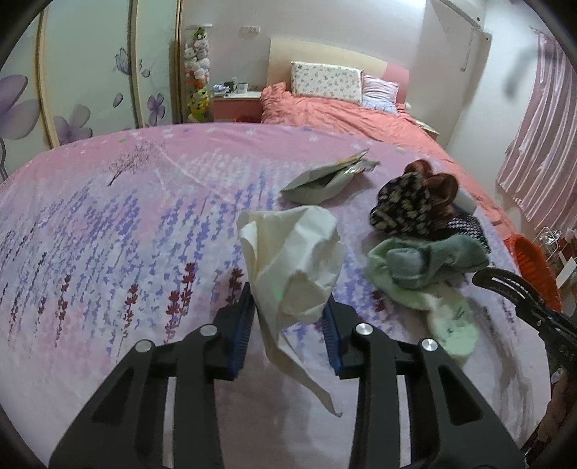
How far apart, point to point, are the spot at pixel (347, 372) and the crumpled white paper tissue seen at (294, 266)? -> Approximately 4.5cm
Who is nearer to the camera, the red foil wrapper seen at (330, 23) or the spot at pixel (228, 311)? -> No red foil wrapper visible
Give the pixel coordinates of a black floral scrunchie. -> (400, 207)
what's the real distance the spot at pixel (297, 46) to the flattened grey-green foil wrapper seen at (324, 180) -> Approximately 205.3cm
